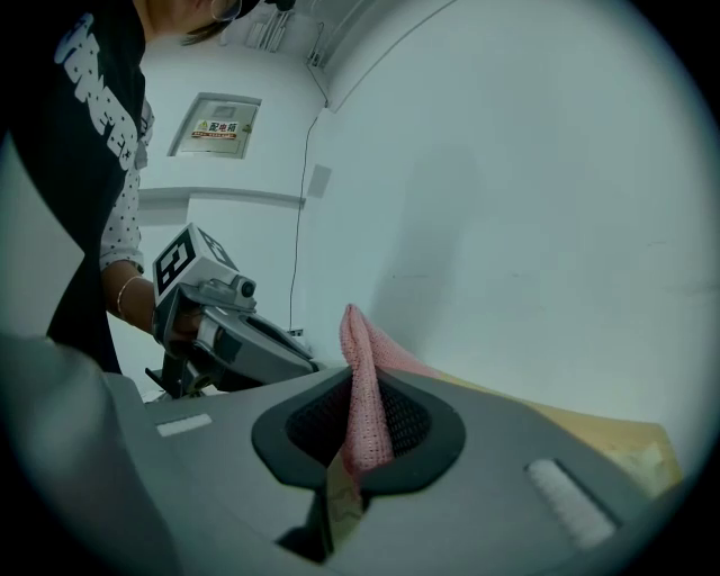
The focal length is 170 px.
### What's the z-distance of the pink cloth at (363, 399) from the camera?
I'd say 0.083 m.

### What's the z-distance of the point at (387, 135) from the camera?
I'd say 0.515 m.

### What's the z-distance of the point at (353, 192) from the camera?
I'd say 0.700 m.

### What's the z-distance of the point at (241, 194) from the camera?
I'd say 0.770 m.

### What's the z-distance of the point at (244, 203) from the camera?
I'd say 0.791 m.

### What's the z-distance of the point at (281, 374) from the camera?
I'd say 0.111 m.

